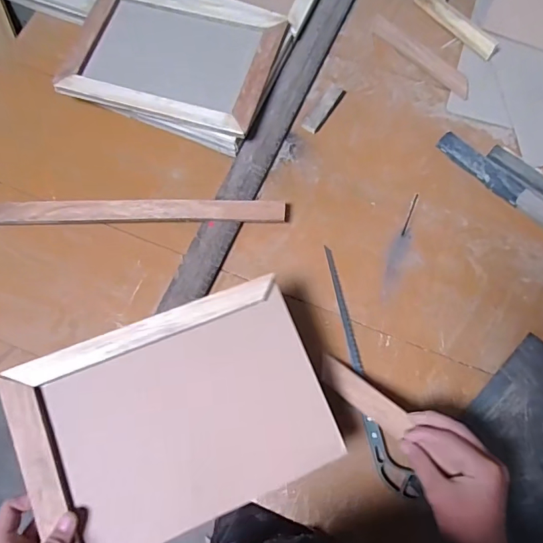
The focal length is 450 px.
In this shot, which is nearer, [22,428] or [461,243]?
[22,428]

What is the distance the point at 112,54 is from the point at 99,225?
252 millimetres

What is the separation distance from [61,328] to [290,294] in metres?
0.311

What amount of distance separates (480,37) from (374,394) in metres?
0.565

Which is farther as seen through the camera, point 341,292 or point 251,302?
point 341,292

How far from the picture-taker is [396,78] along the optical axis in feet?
2.280

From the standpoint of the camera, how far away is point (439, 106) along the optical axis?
26.61 inches

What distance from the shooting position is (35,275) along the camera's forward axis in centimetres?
63.2

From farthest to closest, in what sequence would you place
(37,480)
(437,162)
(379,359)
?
(437,162)
(379,359)
(37,480)

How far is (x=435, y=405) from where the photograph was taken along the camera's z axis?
1.780 feet

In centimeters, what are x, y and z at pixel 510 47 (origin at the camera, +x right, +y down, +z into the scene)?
(37.4, -35.0, 69.5)

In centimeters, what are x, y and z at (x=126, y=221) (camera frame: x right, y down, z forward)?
(-20.3, -7.0, 64.2)

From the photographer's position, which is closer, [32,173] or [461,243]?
[461,243]

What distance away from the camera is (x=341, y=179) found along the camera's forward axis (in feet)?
2.112

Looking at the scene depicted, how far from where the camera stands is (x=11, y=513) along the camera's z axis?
420 millimetres

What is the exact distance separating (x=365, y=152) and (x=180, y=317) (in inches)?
14.30

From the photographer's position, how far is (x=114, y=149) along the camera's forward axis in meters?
0.687

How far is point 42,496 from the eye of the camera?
42.8cm

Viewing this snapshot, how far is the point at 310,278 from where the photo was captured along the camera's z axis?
0.606 meters

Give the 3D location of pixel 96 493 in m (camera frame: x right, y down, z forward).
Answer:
(-0.172, 0.218, 0.442)

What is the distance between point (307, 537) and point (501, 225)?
470 millimetres

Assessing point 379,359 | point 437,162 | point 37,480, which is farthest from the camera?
point 437,162

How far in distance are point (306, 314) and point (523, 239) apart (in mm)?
318
